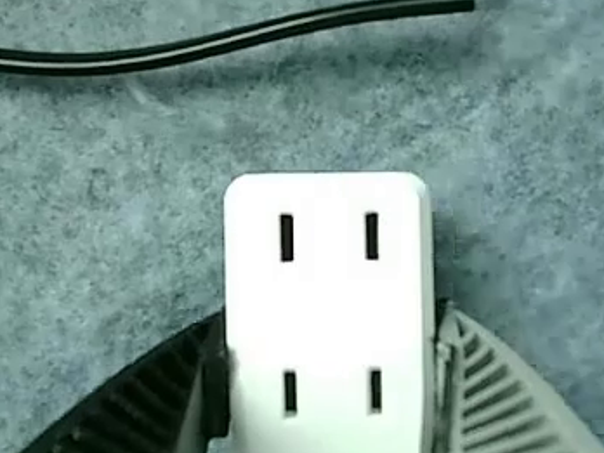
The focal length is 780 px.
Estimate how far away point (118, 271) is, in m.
0.141
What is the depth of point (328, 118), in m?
0.138
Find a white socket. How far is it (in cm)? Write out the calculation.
Pixel: (327, 268)
Edge pixels: (229, 363), (434, 363)
Apparent size = 434 - 229 = 205 px
True size ~ 3.0 cm
Distance from the camera = focal length * true size / apparent size = 780 * 3.0 / 205 = 11.4 cm
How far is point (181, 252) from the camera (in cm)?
14.0
